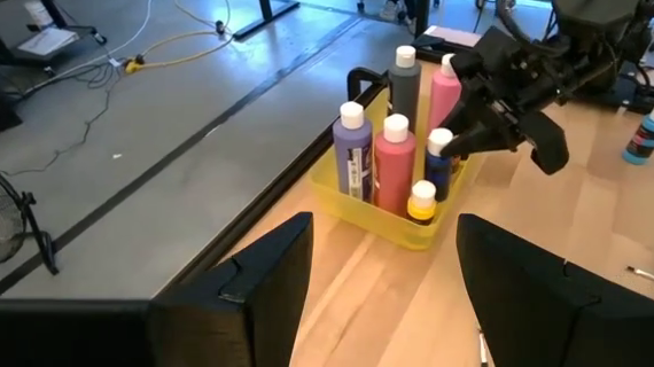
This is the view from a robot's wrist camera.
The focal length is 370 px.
how much left or right till im lined up with the pink bottle at 396,139
Reply in plain English. 4.1 cm to the right.
In the wrist view, how should the gripper be shifted to sit in line with the yellow tray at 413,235? Reply in plain English. 6.7 cm to the right and 18.4 cm down should do it.
How far does the hand have to reach forward to get level with the pink bottle at 396,139? Reply in plain English. 30.8 cm.
What's the depth to the tall purple bottle at 352,126? Reply in plain English. That's 44.2 cm.
For this image, determine the depth of the yellow tray. Reply in plain English. I'd estimate 46.0 cm.
